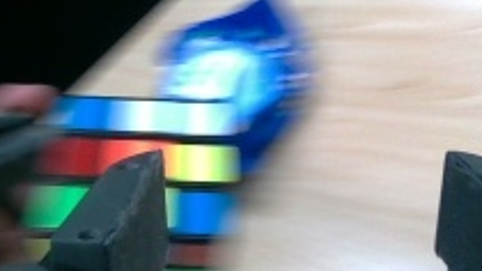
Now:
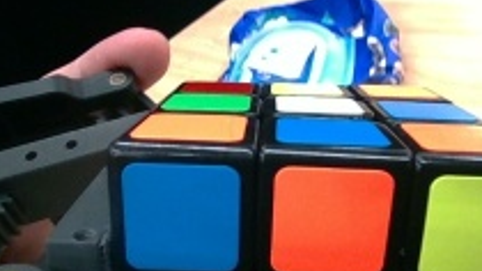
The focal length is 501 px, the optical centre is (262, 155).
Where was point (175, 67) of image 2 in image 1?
[128, 83]
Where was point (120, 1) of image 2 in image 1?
[74, 6]
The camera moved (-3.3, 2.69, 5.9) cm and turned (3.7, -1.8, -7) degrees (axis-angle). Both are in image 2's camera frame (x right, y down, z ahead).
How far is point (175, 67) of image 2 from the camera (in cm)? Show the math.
Same point in image 1: (128, 83)
Lens distortion: small
Without the rotation = (128, 83) rotated by (-3.7, 1.8, 7) degrees = (153, 102)
Parallax in y = 102 - 67 = 35 px
Pixels from centre = 102 - 155 = -53 px
Depth = (focal length · move down - pixels from centre · move ahead) / parallax = (501 · 2.69 - (-53) · 5.9) / 35 = (1347.69 - (-312.7)) / 35 = 1660.39 / 35 = 47.4 cm
